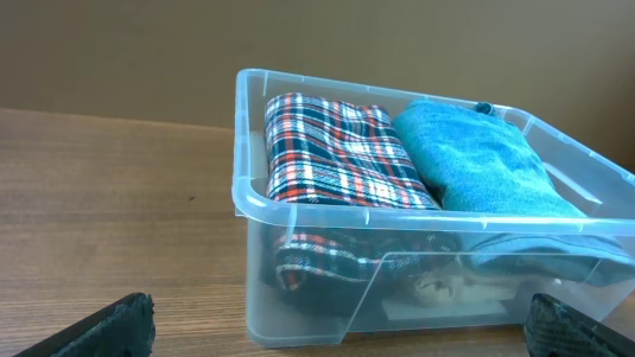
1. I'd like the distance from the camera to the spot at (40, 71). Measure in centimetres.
I'd estimate 52.9 cm.
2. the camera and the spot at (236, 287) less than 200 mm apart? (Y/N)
N
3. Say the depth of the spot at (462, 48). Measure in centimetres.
Roughly 60.6 cm.
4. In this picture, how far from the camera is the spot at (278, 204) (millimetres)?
Roughly 211 mm from the viewpoint.
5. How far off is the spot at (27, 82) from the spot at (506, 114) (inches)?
Estimated: 25.2 in.
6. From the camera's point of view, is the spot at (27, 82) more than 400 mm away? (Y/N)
Y
